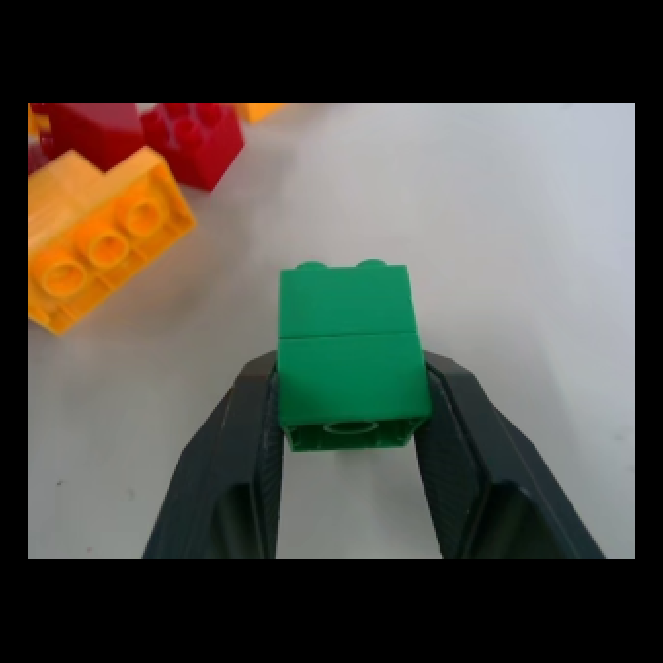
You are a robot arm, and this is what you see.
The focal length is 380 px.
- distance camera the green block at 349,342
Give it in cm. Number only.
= 8.5
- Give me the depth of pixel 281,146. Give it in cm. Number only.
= 16.6
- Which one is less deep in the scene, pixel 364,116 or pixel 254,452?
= pixel 254,452
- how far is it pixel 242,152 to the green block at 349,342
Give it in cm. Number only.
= 12.2
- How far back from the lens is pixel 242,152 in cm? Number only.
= 16.6
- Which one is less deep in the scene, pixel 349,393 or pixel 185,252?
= pixel 349,393
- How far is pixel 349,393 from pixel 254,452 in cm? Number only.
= 2.6
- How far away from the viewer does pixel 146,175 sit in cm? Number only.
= 12.2
